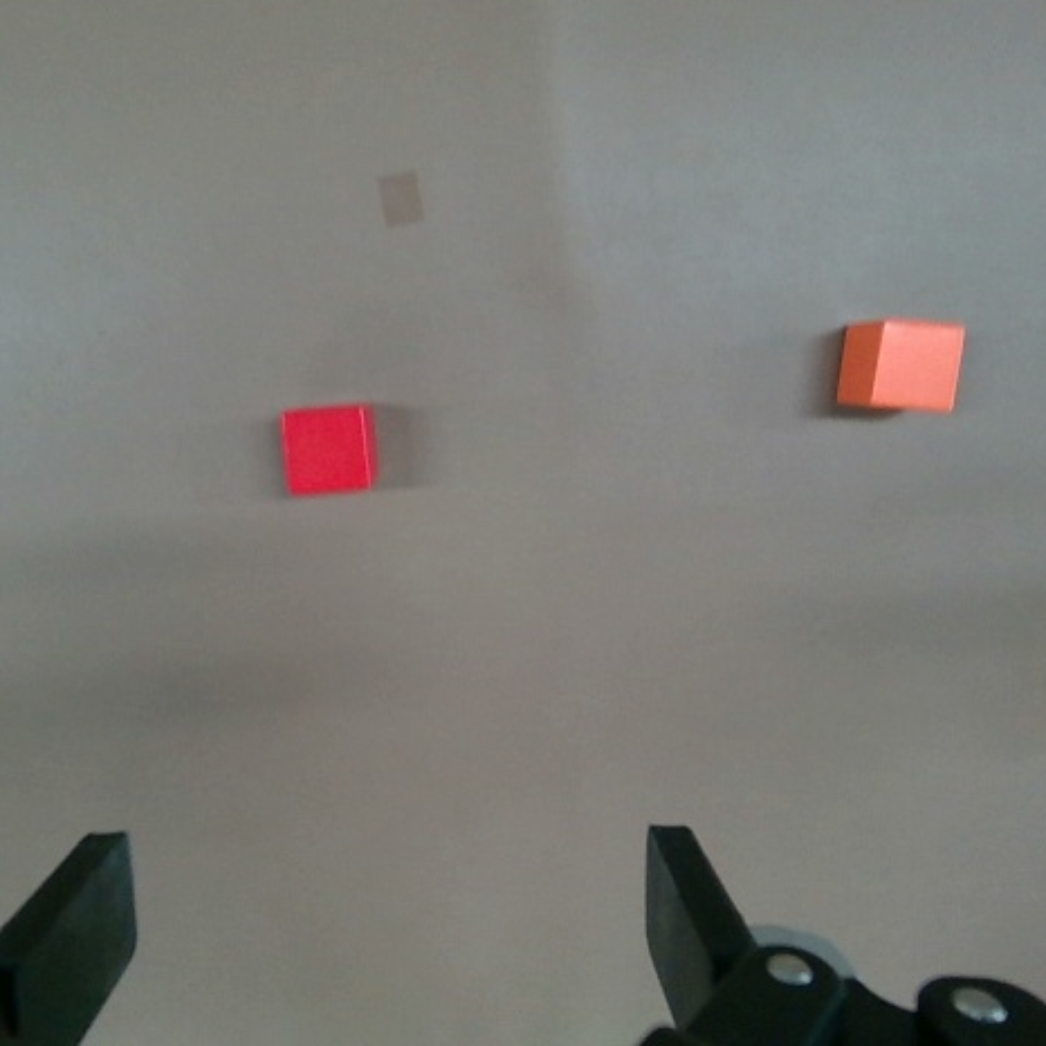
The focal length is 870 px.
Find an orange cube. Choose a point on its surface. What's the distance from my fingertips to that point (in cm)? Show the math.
Where the fingertips would meet: pixel (394, 845), depth ~ 16.4 cm
Orange cube: pixel (898, 362), depth ~ 49.2 cm
Forward = object depth - fingertip depth = 49.2 - 16.4 = 32.8 cm
Right of the fingertips ~ 26.6 cm
Down from the fingertips ~ -15.0 cm
Distance = sqrt(forward**2 + right**2 + down**2) = sqrt(32.8**2 + 26.6**2 + (-15.0)**2) = 44.8 cm
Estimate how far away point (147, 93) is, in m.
0.513
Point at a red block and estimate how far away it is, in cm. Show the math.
Location: (331, 441)
Edge pixels: (283, 454), (374, 445)
Apparent span = sqrt((374 - 283)**2 + (454 - 445)**2) = 91 px
Real span ~ 5.3 cm
Depth = focal length * real span / apparent span = 870 * 5.3 / 91 = 50.7 cm
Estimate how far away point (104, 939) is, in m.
0.139
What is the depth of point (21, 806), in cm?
59.2
